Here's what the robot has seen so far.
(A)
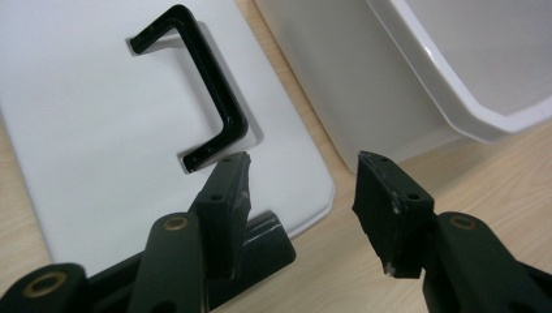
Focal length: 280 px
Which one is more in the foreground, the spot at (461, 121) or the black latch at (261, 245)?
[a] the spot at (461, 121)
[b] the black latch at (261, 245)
[a]
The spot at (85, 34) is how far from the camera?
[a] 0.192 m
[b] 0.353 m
[a]
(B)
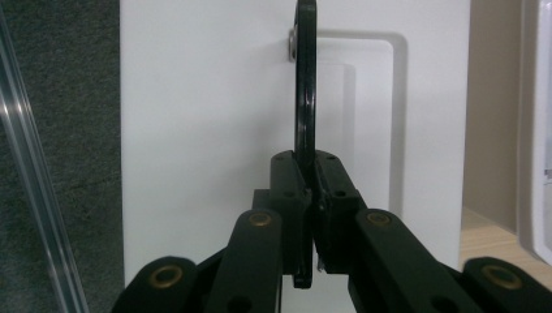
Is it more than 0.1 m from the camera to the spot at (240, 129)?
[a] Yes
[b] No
[a]
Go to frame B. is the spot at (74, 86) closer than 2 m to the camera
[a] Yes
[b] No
[a]
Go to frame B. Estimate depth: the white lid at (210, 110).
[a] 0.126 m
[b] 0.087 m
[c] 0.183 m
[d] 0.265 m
[c]
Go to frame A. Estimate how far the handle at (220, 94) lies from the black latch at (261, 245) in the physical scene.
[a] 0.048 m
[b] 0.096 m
[b]
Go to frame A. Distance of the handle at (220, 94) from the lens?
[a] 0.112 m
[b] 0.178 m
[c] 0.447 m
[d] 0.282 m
[b]
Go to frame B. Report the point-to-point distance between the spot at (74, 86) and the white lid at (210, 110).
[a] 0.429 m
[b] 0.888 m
[b]
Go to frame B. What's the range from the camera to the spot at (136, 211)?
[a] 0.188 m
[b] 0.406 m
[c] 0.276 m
[a]
